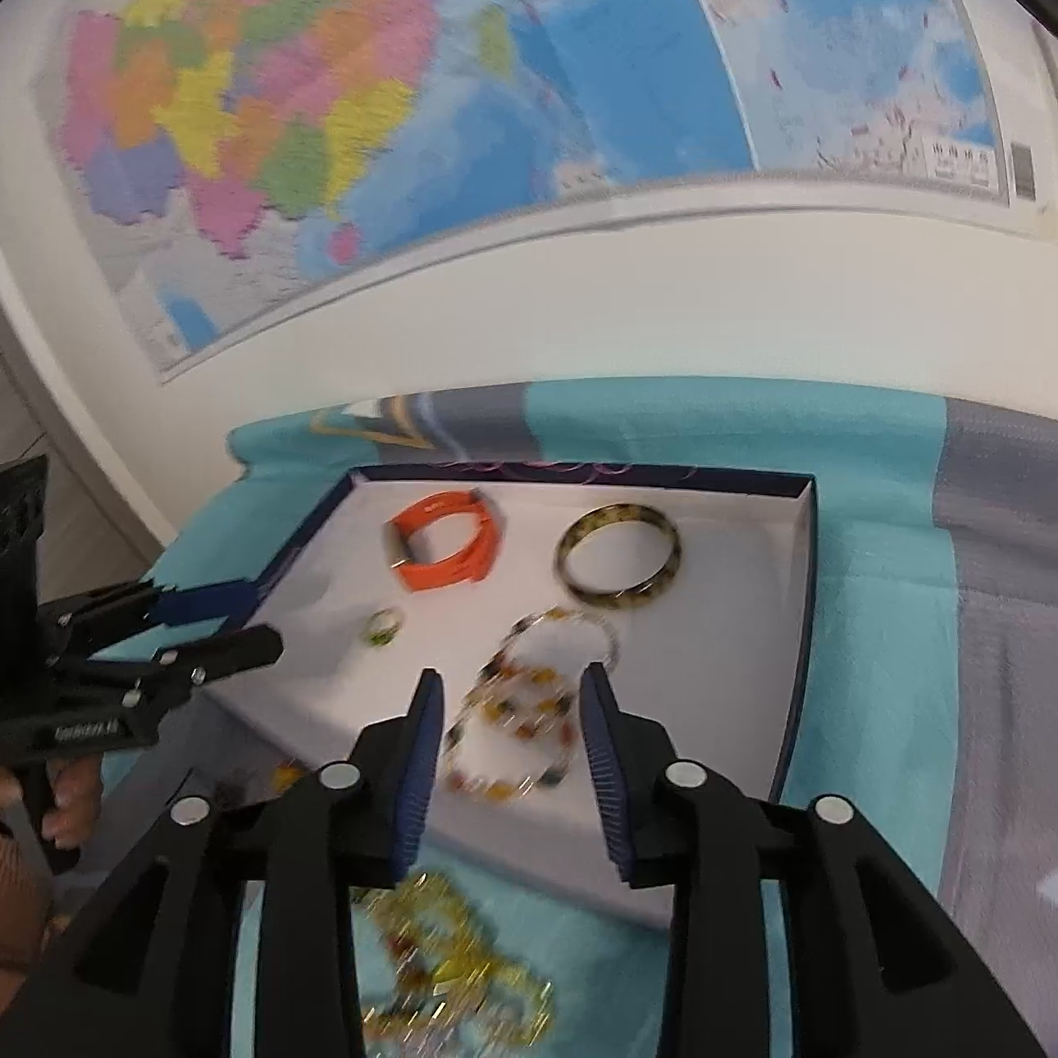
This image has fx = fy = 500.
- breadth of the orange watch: 6.1 centimetres
